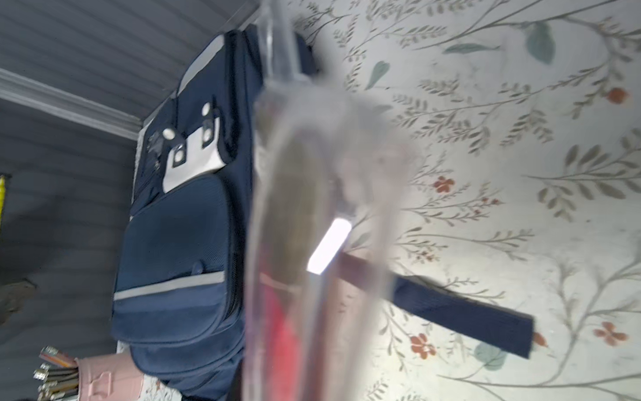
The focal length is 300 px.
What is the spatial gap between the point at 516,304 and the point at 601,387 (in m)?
0.053

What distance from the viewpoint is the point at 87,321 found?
655mm

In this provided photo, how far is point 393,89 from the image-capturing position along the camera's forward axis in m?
0.315

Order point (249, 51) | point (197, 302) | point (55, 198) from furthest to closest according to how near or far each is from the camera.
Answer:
point (55, 198) → point (249, 51) → point (197, 302)

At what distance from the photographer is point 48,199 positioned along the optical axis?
0.635 metres

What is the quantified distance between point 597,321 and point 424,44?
237mm

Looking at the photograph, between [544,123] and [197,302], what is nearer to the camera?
[544,123]

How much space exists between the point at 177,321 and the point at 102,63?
625mm

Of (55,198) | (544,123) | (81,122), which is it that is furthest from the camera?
(81,122)

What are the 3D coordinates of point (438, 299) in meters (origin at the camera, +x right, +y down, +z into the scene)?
(0.092, 0.074, 0.255)

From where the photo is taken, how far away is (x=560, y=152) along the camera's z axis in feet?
0.754

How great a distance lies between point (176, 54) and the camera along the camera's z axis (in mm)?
612

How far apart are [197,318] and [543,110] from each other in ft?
1.049

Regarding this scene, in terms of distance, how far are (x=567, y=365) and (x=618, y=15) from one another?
0.688 ft

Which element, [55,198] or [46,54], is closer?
[46,54]

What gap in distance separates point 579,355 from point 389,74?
0.828 ft

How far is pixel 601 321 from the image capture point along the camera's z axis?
0.672 feet

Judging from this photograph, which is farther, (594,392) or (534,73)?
(534,73)

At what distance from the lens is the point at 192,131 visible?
353 mm

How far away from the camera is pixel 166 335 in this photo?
0.283 metres

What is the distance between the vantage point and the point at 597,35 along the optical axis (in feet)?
0.753

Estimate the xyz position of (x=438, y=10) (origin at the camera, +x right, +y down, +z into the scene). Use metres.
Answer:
(0.106, -0.165, 0.300)

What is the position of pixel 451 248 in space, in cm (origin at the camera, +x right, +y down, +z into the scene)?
(10.2, 3.7, 25.9)
